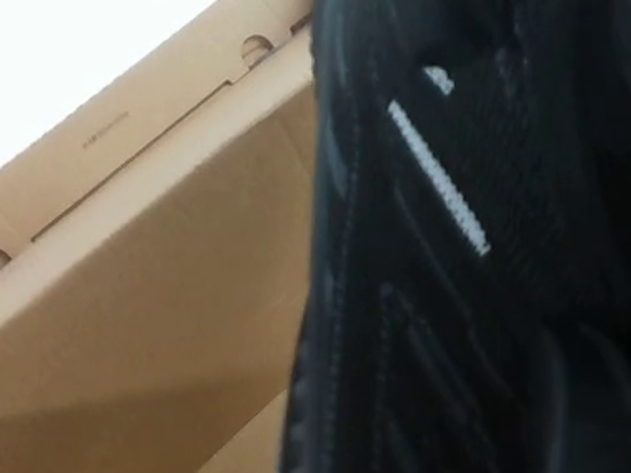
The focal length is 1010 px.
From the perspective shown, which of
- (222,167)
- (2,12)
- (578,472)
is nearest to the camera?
(578,472)

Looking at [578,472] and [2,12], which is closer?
[578,472]

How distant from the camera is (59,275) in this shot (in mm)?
353

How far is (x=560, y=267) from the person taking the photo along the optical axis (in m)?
0.124

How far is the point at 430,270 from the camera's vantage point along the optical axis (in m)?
0.130

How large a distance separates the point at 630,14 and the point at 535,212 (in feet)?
0.086

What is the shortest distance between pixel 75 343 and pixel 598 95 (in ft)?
0.900

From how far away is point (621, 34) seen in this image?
12.0 centimetres

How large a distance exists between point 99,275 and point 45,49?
216 millimetres

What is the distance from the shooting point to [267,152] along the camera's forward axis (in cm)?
37.4

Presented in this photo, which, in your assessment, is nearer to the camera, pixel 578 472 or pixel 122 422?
pixel 578 472

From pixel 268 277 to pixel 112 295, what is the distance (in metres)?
0.065

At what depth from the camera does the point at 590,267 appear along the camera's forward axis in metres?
0.123

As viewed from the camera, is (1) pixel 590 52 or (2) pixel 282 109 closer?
(1) pixel 590 52

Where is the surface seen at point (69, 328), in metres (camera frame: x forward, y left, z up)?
(0.359, 0.086, -0.032)

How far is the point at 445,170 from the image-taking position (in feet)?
0.417

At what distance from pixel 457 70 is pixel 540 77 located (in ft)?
0.033

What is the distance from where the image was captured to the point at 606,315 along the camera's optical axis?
0.123 m

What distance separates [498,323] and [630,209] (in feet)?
0.071

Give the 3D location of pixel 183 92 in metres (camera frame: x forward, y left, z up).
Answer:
(0.553, 0.072, 0.079)

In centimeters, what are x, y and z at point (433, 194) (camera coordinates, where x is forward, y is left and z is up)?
(12.8, -1.5, 0.5)

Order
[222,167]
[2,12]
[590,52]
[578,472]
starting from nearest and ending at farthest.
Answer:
1. [578,472]
2. [590,52]
3. [222,167]
4. [2,12]

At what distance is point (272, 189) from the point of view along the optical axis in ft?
1.253
